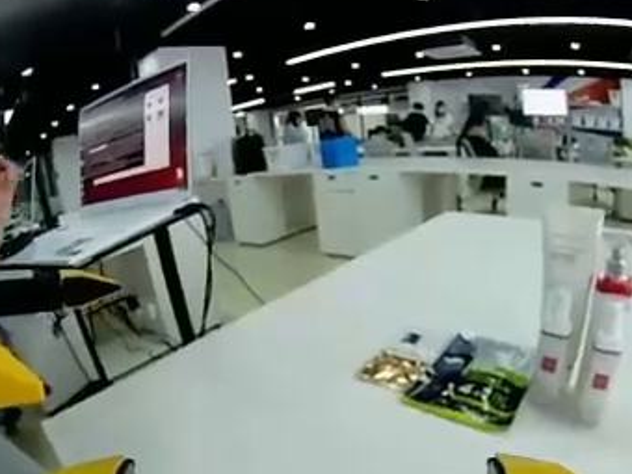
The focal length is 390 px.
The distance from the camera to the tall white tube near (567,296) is 0.28 m.
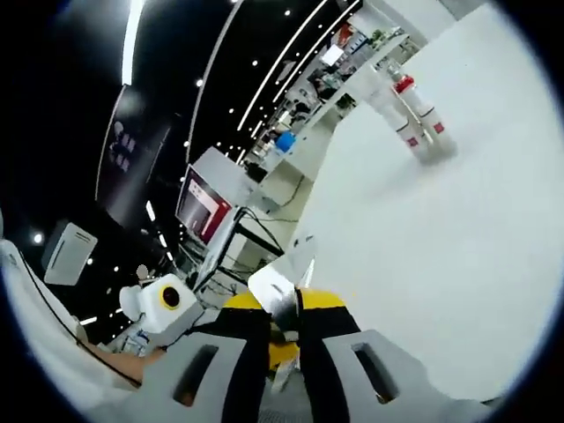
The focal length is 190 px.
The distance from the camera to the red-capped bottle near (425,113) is 0.18 m.
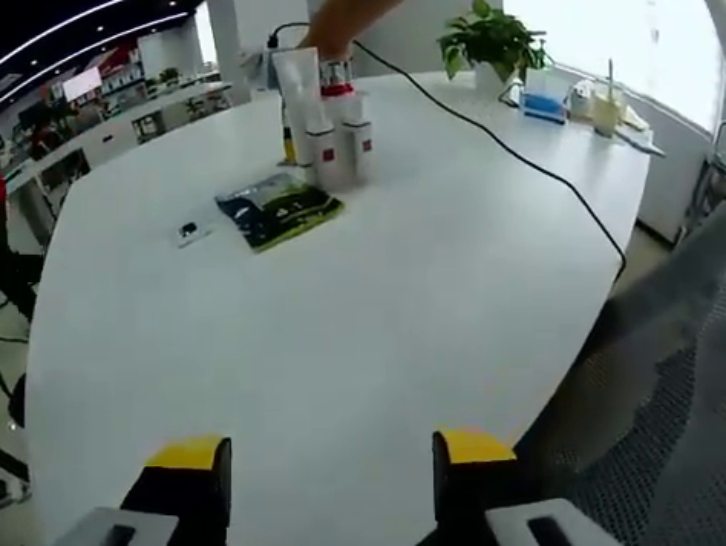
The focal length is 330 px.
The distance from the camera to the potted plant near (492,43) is 0.81 m.
